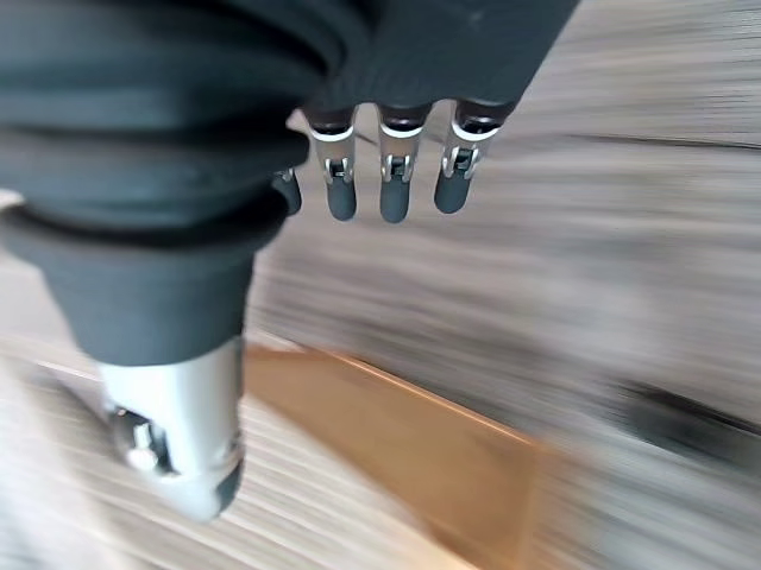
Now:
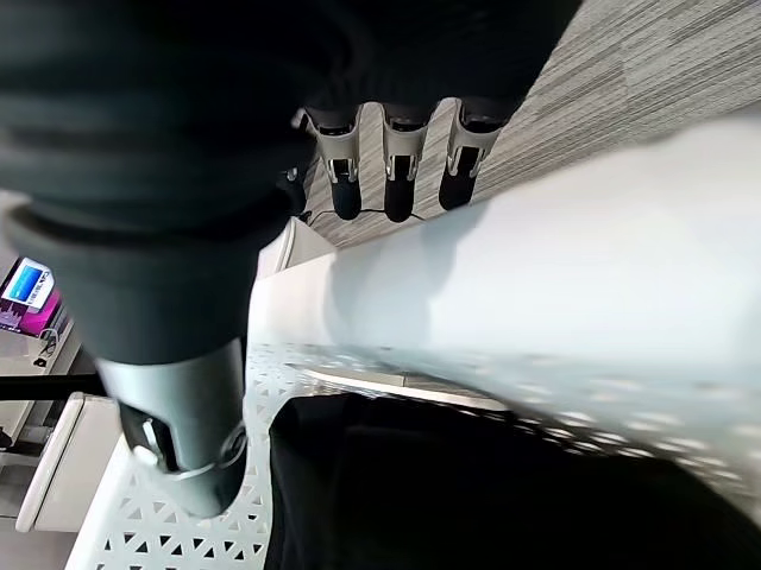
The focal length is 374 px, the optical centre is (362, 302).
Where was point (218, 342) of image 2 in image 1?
on the gripper
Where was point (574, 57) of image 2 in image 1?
out of view
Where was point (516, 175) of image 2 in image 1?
hidden
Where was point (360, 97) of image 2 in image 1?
on the gripper
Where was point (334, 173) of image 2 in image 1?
on the gripper
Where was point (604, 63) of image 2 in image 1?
out of view
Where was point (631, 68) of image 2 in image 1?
out of view
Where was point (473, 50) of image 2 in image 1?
on the gripper
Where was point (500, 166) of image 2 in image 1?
hidden
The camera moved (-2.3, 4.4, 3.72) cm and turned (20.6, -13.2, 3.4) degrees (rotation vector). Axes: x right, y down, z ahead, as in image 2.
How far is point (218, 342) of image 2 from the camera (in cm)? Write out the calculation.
Same point in image 1: it moves with the camera, so can't triangulate
Depth by eye ≈ 7.2 cm
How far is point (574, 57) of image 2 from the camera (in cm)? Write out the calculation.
Same point in image 1: out of view, so can't triangulate
Depth by eye ≈ 76.7 cm
